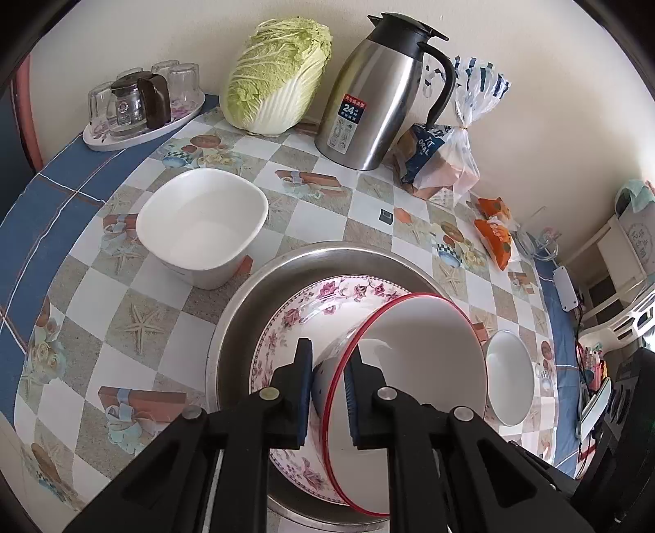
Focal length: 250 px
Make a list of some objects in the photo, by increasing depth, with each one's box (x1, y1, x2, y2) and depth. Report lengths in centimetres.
1. large metal basin: [206, 241, 448, 532]; 15.6 cm
2. floral plate: [250, 276, 409, 505]; 20.2 cm
3. small white bowl: [483, 330, 535, 426]; 24.7 cm
4. small white bowl: [136, 168, 268, 289]; 24.8 cm
5. silver thermal jug: [315, 13, 455, 170]; 28.1 cm
6. plastic bread bag: [392, 56, 510, 207]; 33.3 cm
7. orange snack packet: [474, 219, 512, 271]; 37.2 cm
8. orange snack packet: [478, 197, 515, 230]; 43.4 cm

